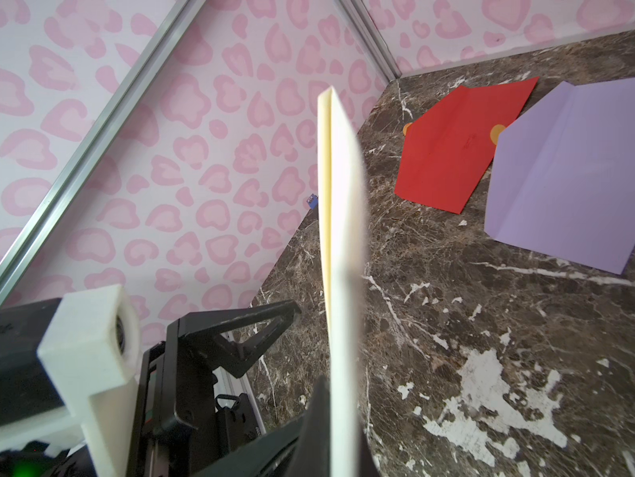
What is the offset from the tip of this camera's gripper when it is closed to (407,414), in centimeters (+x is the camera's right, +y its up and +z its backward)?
(10.0, -13.8, -20.7)

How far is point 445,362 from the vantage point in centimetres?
29.8

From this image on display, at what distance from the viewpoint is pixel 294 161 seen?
0.658 m

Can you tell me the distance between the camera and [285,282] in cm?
59.1

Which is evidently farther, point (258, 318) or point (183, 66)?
point (183, 66)

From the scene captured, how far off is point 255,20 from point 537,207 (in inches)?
22.68

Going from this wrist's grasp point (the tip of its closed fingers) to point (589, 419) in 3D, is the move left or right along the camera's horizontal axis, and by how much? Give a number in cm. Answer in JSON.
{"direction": "right", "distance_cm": 21.6}

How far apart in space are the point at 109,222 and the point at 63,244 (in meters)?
0.079

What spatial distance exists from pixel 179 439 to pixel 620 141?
0.456 m

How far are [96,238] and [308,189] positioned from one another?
17.64 inches

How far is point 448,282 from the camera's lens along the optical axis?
337 mm

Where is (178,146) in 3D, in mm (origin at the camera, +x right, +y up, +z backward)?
(-274, 170, -543)

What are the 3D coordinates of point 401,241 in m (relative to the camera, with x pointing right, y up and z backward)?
(0.134, -0.004, -0.419)

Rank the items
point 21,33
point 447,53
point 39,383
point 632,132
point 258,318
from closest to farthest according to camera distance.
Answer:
point 39,383
point 258,318
point 632,132
point 21,33
point 447,53

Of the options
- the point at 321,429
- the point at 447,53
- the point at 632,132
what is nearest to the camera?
the point at 321,429

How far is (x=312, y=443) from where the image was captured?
0.065m

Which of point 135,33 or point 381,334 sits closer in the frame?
point 381,334

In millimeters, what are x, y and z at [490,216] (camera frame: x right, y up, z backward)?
(214, 26, -318)

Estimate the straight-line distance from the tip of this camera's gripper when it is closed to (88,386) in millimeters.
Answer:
84

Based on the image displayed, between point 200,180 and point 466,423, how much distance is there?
58.5cm

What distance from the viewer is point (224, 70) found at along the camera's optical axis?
53.7cm

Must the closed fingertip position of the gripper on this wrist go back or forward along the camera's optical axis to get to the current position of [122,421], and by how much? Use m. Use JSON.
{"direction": "forward", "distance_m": 0.031}

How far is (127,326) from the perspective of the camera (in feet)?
0.368

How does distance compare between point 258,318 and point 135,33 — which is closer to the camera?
point 258,318

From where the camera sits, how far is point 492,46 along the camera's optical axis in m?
0.471

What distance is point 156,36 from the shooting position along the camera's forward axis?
1.469 ft
